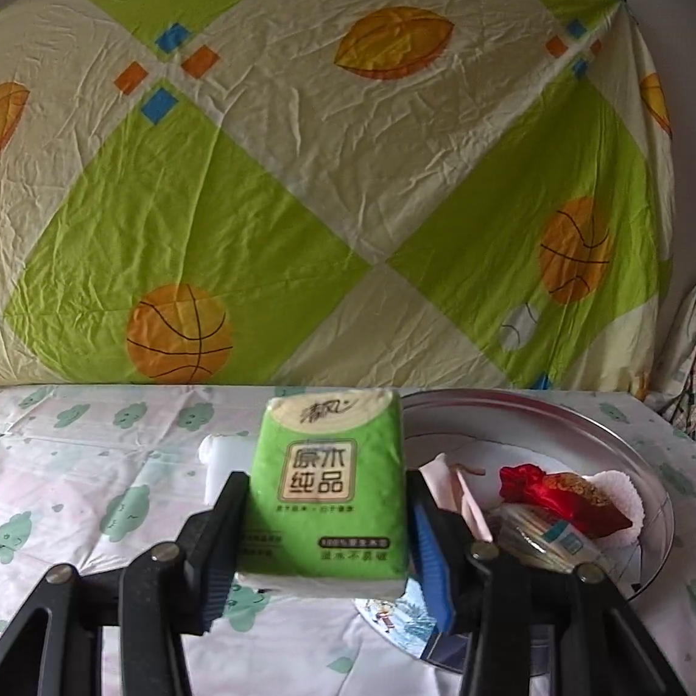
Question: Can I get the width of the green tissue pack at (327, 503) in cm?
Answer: 4.5 cm

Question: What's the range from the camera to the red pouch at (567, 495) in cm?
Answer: 20.0 cm

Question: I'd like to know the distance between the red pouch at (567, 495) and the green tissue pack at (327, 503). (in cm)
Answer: 19.1 cm

